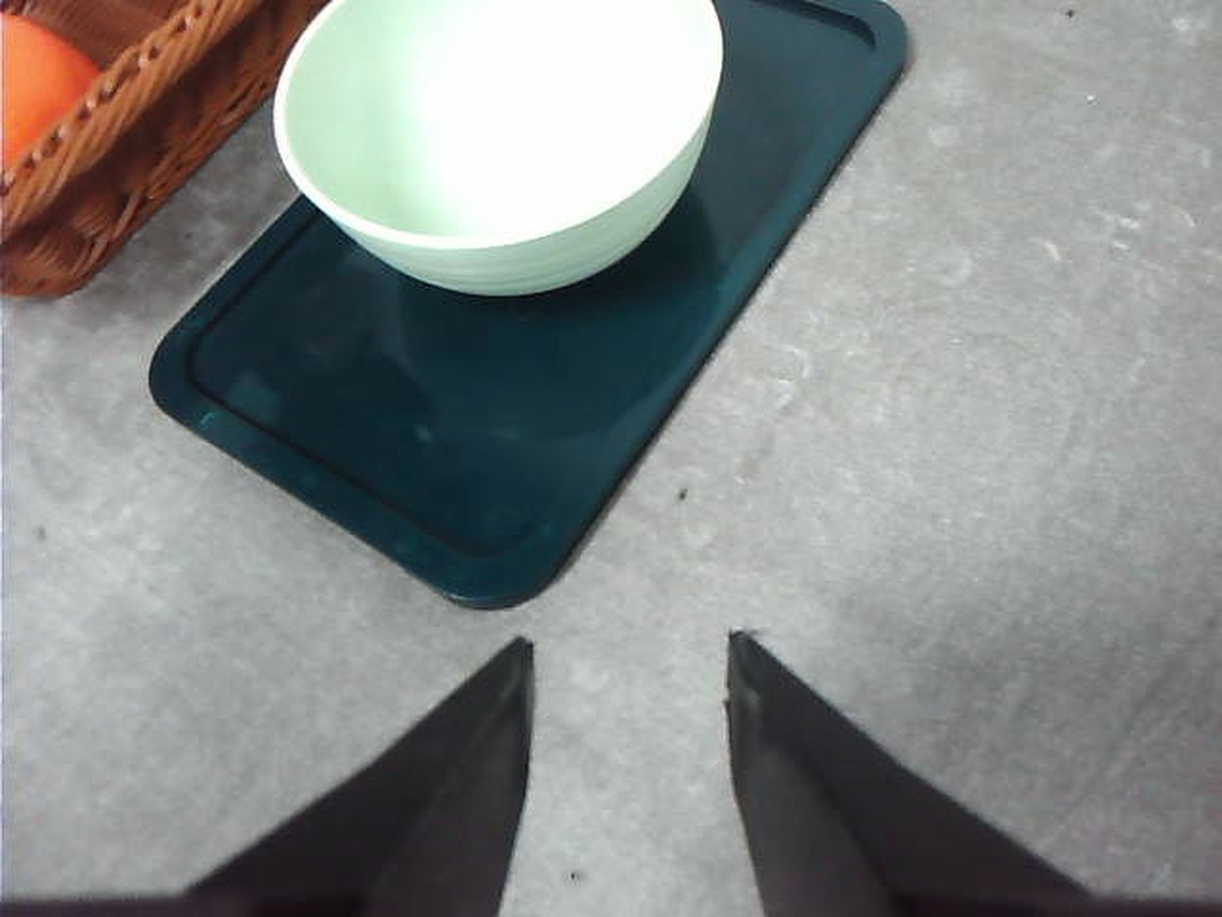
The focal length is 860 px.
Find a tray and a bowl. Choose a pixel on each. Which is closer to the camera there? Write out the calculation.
Tray: pixel (464, 430), depth ≈ 27.2 cm
Bowl: pixel (499, 144), depth ≈ 30.7 cm
Comparison: 27.2 < 30.7
Closer: tray
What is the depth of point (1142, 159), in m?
0.290
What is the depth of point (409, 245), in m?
0.229
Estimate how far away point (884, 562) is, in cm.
24.2
